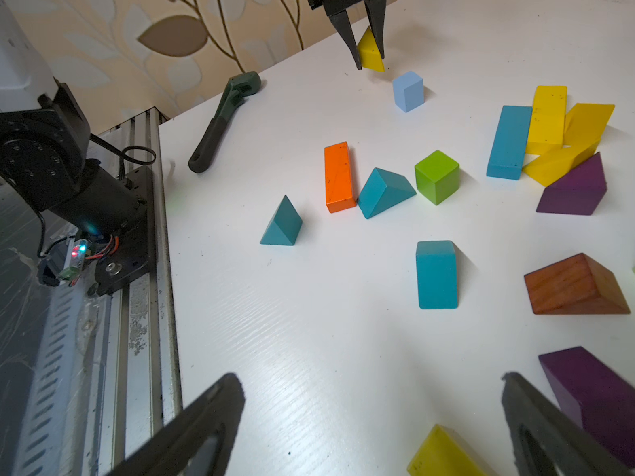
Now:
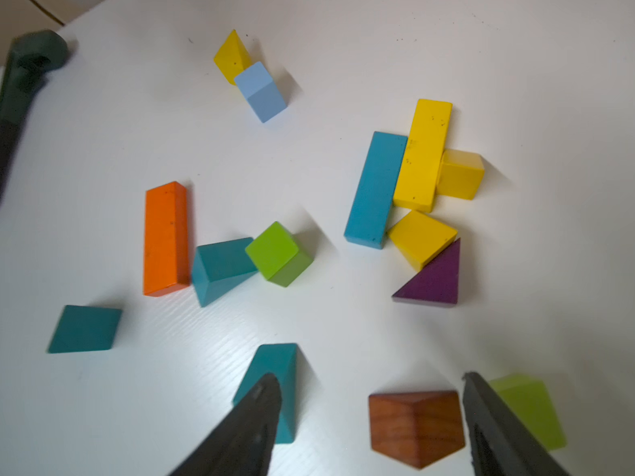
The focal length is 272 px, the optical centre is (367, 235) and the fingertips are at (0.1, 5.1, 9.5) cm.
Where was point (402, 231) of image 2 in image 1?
[536, 165]
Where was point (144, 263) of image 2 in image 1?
[326, 187]
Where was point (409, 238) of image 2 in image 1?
[545, 167]
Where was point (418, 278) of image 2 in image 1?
[566, 177]
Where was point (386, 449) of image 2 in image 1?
[552, 303]
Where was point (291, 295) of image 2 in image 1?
[442, 211]
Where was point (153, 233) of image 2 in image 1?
[330, 170]
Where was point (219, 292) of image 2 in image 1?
[383, 206]
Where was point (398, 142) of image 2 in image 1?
[525, 110]
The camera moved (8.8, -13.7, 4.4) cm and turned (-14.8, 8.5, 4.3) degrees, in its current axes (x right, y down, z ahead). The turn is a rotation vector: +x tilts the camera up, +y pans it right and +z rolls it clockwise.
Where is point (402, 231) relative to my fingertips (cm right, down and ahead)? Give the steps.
Match in image 1: (536, 165)
Lens distortion: small
Corrected for the turn = (536, 165) rotated by (14.8, -8.5, -4.3) degrees = (491, 80)
Disparity in y = 80 - 231 = -151 px
Pixels from centre = 80 - 235 = -155 px
Depth = (focal length · move down - pixels from centre · move ahead) / disparity = (272 · (-13.7) - (-155) · 4.4) / (-151) = (-3726.4 - (-682)) / (-151) = -3044.4 / (-151) = 20.2 cm
Right of the camera = (x - centre x) · depth / focal length = (402 - 367) · 20.2 / 272 = 2.6 cm
Down from the camera = (y - centre y) · depth / focal length = (231 - 235) · 20.2 / 272 = -0.3 cm
Offset = (right, down, depth) - fingertips = (2.6, -0.3, 20.2) - (0.1, 5.1, 9.5) = (2.5, -5.4, 10.7) cm
Between the fingers? no
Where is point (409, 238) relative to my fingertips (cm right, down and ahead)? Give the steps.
Match in image 1: (545, 167)
Lens distortion: small
Corrected for the turn = (545, 167) rotated by (14.8, -8.5, -4.3) degrees = (499, 82)
Disparity in y = 82 - 238 = -156 px
Pixels from centre = 82 - 235 = -153 px
Depth = (focal length · move down - pixels from centre · move ahead) / disparity = (272 · (-13.7) - (-153) · 4.4) / (-156) = (-3726.4 - (-673.2)) / (-156) = -3053.2 / (-156) = 19.6 cm
Right of the camera = (x - centre x) · depth / focal length = (409 - 367) · 19.6 / 272 = 3.0 cm
Down from the camera = (y - centre y) · depth / focal length = (238 - 235) · 19.6 / 272 = 0.2 cm
Offset = (right, down, depth) - fingertips = (3.0, 0.2, 19.6) - (0.1, 5.1, 9.5) = (2.9, -4.9, 10.1) cm
Between the fingers? no
